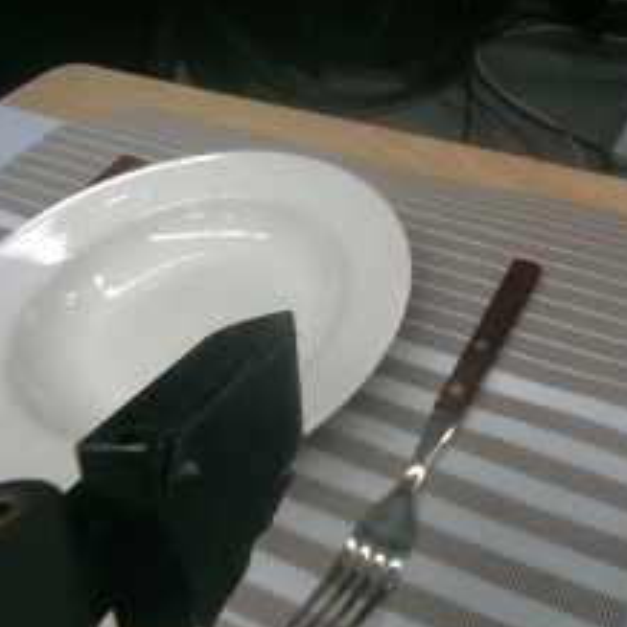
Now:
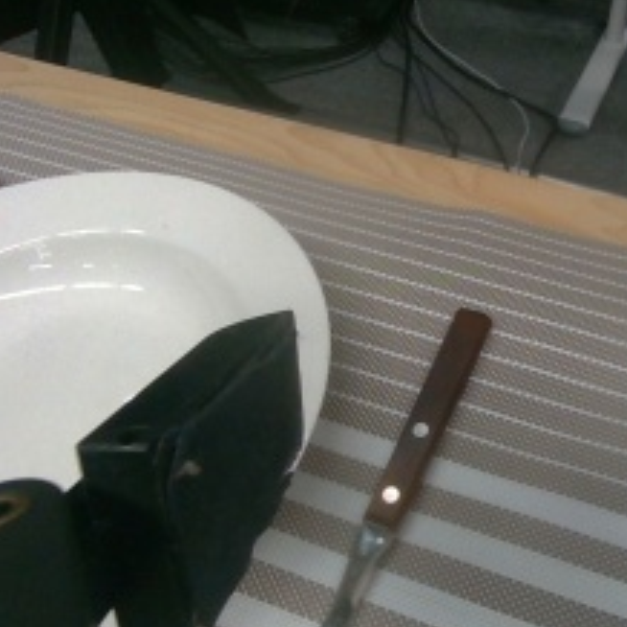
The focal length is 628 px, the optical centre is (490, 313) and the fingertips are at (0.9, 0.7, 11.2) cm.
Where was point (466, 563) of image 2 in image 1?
[517, 445]
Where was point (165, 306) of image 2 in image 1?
[285, 253]
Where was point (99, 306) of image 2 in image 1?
[235, 249]
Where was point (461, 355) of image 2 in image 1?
[516, 294]
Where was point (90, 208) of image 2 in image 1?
[230, 178]
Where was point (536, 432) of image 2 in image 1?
[575, 353]
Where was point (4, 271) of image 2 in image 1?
[165, 222]
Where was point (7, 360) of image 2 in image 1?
[166, 287]
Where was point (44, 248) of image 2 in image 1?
[196, 206]
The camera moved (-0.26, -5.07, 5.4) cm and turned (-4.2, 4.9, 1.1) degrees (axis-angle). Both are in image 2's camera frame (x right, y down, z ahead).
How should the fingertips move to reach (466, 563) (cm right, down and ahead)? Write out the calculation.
Match in image 1: (517, 445)
Lens distortion: small
With the camera's turn undone = (517, 445) rotated by (4.2, -4.9, -1.1) degrees = (465, 398)
Parallax in y = 398 - 563 = -165 px
Pixels from centre = 398 - 313 = 85 px
Depth = (focal length · move down - pixels from centre · move ahead) / parallax = (628 · (-5.07) - 85 · 5.4) / (-165) = (-3183.96 - 459) / (-165) = -3642.96 / (-165) = 22.1 cm
Right of the camera = (x - centre x) · depth / focal length = (466 - 490) · 22.1 / 628 = -0.8 cm
Down from the camera = (y - centre y) · depth / focal length = (563 - 313) · 22.1 / 628 = 8.8 cm
From the fingertips = (right, down, depth) - fingertips = (-0.8, 8.8, 22.1) - (0.9, 0.7, 11.2) = (-1.7, 8.1, 10.9) cm
Between the fingers? no
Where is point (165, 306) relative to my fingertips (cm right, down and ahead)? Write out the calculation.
Match in image 1: (285, 253)
Lens distortion: small
With the camera's turn undone = (285, 253) rotated by (4.2, -4.9, -1.1) degrees = (220, 208)
Parallax in y = 208 - 306 = -98 px
Pixels from centre = 208 - 313 = -105 px
Depth = (focal length · move down - pixels from centre · move ahead) / parallax = (628 · (-5.07) - (-105) · 5.4) / (-98) = (-3183.96 - (-567)) / (-98) = -2616.96 / (-98) = 26.7 cm
Right of the camera = (x - centre x) · depth / focal length = (165 - 490) · 26.7 / 628 = -13.8 cm
Down from the camera = (y - centre y) · depth / focal length = (306 - 313) · 26.7 / 628 = -0.3 cm
From the fingertips = (right, down, depth) - fingertips = (-13.8, -0.3, 26.7) - (0.9, 0.7, 11.2) = (-14.7, -1.0, 15.5) cm
Between the fingers? no
